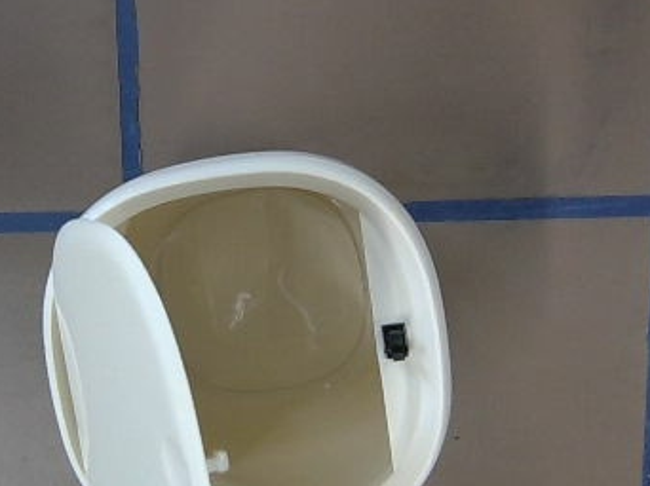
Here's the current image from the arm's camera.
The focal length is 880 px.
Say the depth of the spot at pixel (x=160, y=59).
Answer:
0.410 m.
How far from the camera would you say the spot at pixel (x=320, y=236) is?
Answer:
0.402 m.
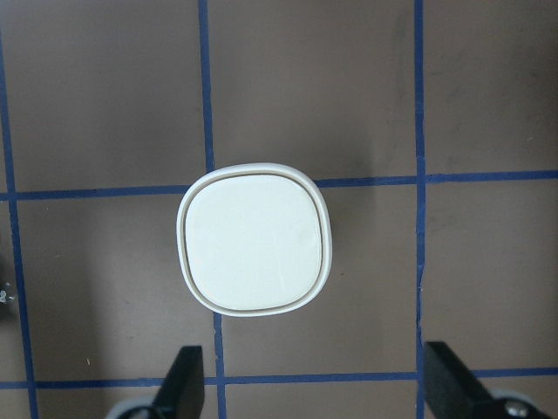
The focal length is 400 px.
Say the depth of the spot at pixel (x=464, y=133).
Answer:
0.460 m.
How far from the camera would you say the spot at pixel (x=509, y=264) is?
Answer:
0.474 m.
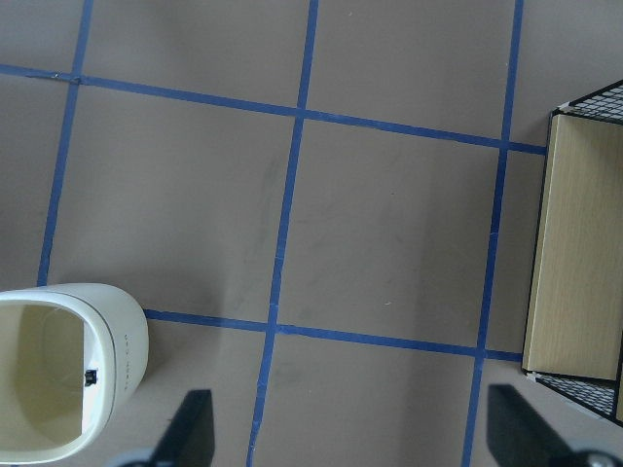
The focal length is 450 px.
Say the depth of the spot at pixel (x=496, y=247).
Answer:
0.508 m.
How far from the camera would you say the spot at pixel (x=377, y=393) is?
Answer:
0.495 m.
